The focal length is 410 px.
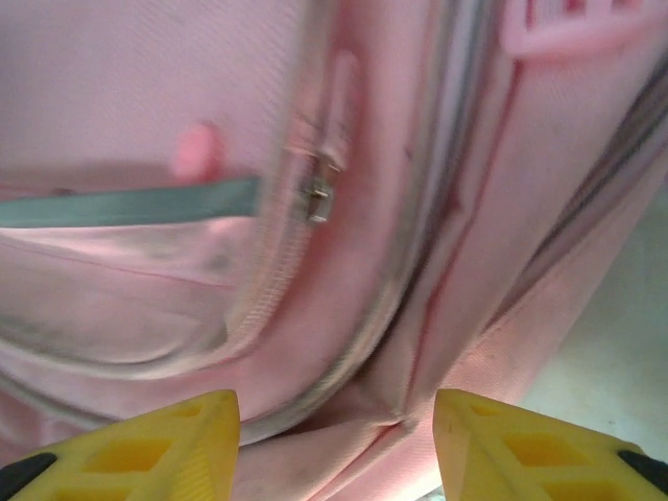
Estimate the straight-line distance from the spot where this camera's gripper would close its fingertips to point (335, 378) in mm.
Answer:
23

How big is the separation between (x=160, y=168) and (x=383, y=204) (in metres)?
0.08

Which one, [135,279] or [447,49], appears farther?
[135,279]

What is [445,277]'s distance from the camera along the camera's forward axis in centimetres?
11.1

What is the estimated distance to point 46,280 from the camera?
0.489ft

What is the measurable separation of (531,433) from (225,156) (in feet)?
0.35

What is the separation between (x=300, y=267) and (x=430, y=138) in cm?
5.0

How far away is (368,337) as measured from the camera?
113 millimetres

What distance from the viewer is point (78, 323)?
144 mm

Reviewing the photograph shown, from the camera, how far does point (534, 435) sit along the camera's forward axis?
0.07 meters

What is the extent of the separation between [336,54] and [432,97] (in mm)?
28

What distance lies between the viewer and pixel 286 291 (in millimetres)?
121

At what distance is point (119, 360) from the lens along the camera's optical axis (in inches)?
5.42

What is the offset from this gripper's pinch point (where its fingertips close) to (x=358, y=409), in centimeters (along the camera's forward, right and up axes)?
(2.7, 0.7, -1.0)

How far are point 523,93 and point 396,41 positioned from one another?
3.4 centimetres

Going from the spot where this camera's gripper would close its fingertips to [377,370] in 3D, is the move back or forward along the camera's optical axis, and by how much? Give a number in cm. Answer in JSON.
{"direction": "forward", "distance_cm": 2.7}

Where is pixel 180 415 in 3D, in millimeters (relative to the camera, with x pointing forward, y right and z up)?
(77, -29, -30)

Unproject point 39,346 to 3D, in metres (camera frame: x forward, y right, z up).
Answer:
(0.147, -0.107, -0.033)

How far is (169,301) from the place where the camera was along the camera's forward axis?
133mm

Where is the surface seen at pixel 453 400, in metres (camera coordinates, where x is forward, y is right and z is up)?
(0.083, 0.024, -0.029)

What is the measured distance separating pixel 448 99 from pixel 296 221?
5.0cm

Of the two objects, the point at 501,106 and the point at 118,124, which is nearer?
the point at 501,106

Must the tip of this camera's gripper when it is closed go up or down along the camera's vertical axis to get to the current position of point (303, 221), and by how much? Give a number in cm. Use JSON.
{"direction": "up", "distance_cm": 4.5}

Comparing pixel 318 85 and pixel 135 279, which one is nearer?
pixel 318 85

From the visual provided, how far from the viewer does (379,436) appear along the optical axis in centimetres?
12.1
